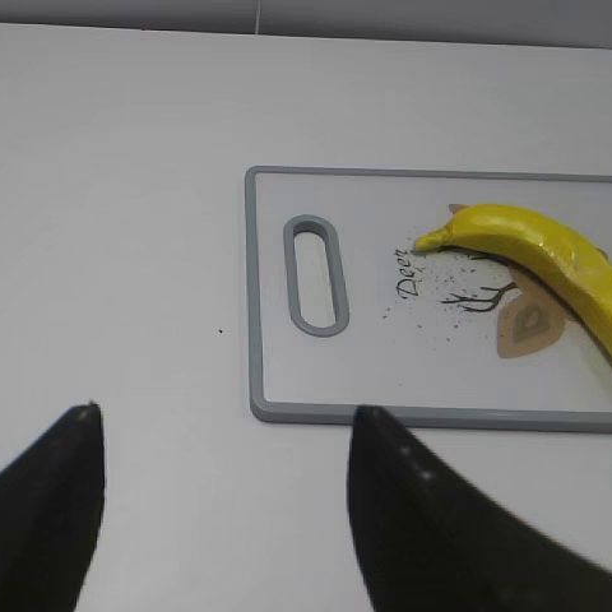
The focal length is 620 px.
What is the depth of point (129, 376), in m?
0.391
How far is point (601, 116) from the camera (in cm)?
57.9
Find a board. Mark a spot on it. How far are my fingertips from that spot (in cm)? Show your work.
Where the fingertips would meet: pixel (226, 455), depth: about 12.0 cm
Board: pixel (450, 338), depth: about 41.0 cm
Forward = object depth - fingertip depth = 41.0 - 12.0 = 29.0 cm
Right of the fingertips: about 15.1 cm
Down from the fingertips: about 0.1 cm
Total distance = sqrt(forward^2 + right^2 + down^2) = sqrt(29.0^2 + 15.1^2 + 0.1^2) = 32.7 cm
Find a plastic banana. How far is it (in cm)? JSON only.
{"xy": [519, 235], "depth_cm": 43.3}
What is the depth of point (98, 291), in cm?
43.2
